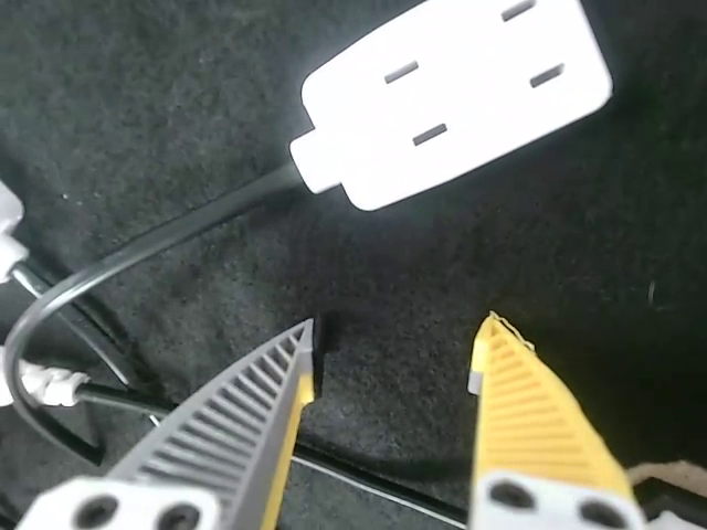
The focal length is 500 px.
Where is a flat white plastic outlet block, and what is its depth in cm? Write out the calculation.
Position in the image: (453, 88)
Edge pixels: (292, 158), (586, 20)
Size in pixels = sqrt((586 - 292)**2 + (158 - 20)**2) = 325 px
Physical size ~ 5.7 cm
Distance from the camera = focal length * physical size / size in pixels = 500 * 5.7 / 325 = 8.8 cm
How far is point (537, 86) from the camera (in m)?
0.089
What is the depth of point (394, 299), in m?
0.123
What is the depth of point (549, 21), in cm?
8.6
